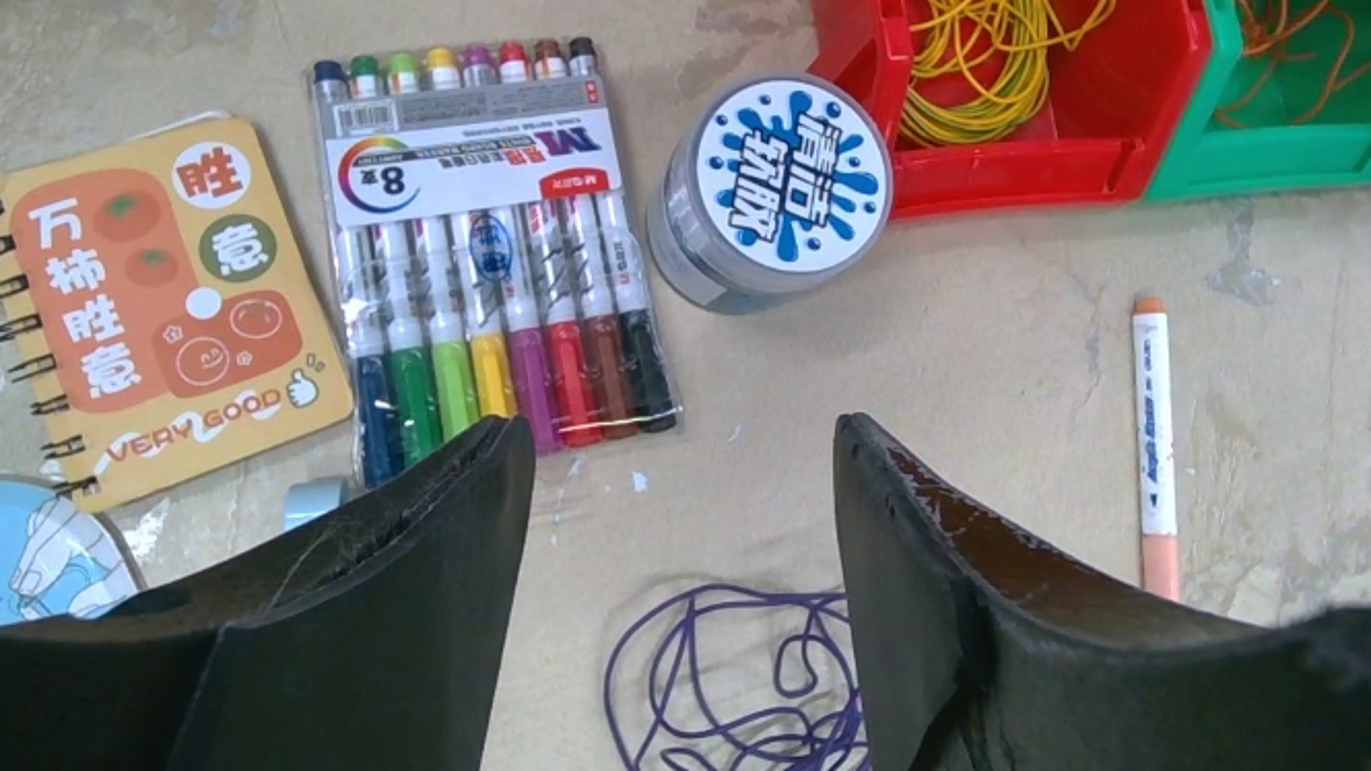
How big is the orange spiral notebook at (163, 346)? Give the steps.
True size ≈ 10.3 cm
Endpoints: (92, 154), (209, 469)
Size in the image = √((209 - 92)² + (469 - 154)²) = 336 px
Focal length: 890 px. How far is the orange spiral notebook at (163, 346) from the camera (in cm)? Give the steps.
Depth = focal length · true size / size in the image = 890 · 10.3 / 336 = 27.3 cm
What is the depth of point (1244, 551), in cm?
35.5
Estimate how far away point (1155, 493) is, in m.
0.342
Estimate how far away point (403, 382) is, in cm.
27.8
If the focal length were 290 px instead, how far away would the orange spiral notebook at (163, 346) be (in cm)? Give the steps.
Depth = focal length · true size / size in the image = 290 · 10.3 / 336 = 8.9 cm
